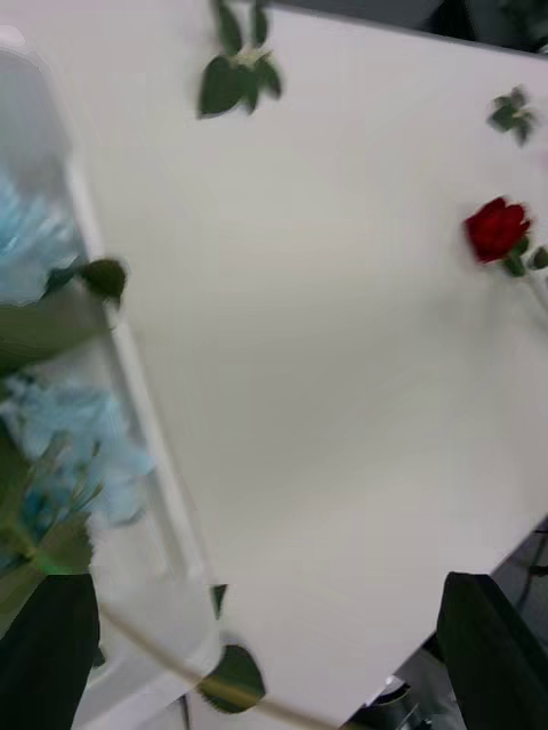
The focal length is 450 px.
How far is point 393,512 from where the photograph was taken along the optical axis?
18.68 inches

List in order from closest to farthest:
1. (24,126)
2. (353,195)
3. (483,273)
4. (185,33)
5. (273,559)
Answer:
1. (24,126)
2. (273,559)
3. (185,33)
4. (353,195)
5. (483,273)

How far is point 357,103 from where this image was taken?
0.58 metres

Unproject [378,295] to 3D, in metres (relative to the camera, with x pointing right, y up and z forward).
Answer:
(0.126, 0.082, 0.528)

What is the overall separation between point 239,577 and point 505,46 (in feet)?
8.99

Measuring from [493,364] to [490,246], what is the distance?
163mm

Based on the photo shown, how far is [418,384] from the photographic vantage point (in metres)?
0.53

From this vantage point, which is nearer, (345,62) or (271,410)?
(271,410)

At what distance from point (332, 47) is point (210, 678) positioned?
70.9 centimetres

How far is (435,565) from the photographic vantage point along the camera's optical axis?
490 mm

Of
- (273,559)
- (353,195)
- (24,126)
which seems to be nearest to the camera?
(24,126)

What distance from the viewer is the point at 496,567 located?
1.803 ft

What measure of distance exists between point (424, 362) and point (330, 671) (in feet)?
1.13

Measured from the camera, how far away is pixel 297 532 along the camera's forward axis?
41.3 cm

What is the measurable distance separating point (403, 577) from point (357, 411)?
7.08 inches

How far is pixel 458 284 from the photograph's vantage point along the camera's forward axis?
612 mm

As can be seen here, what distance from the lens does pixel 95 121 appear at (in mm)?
391

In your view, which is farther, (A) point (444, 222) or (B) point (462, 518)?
(A) point (444, 222)

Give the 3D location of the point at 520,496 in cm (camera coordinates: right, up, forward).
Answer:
(33.0, -17.5, 59.0)

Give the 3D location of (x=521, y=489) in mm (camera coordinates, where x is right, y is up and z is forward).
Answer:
(334, -167, 595)

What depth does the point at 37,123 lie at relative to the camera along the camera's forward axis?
300 millimetres

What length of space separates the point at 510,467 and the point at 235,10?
64.6 centimetres

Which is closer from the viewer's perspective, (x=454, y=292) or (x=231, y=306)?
(x=231, y=306)
